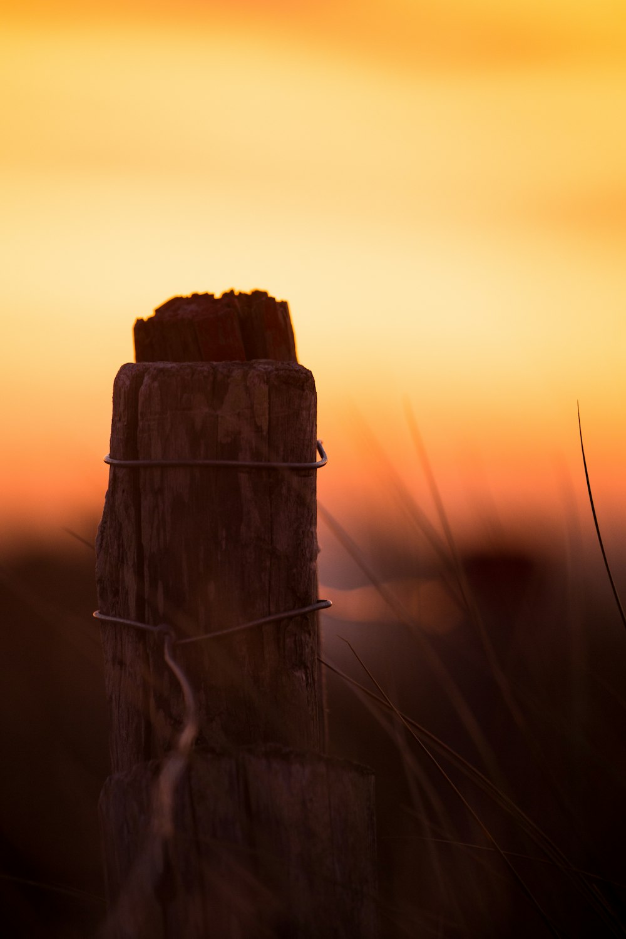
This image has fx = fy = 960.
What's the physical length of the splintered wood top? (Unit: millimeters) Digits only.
80
